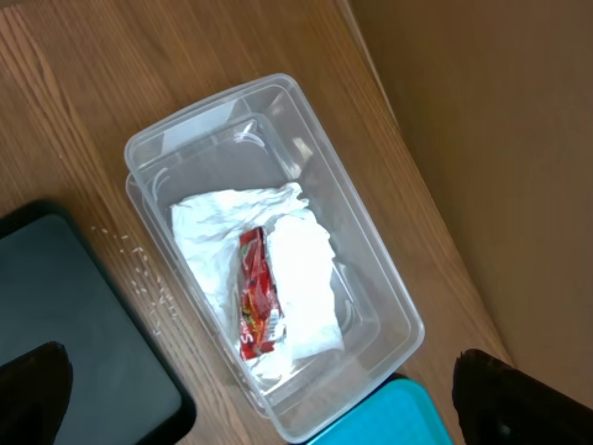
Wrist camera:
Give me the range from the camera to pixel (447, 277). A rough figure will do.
58 centimetres

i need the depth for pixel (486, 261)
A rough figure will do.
57 centimetres

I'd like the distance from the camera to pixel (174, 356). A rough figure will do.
43 centimetres

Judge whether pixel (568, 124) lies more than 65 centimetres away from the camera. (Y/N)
N

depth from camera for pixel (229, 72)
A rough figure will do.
48 centimetres

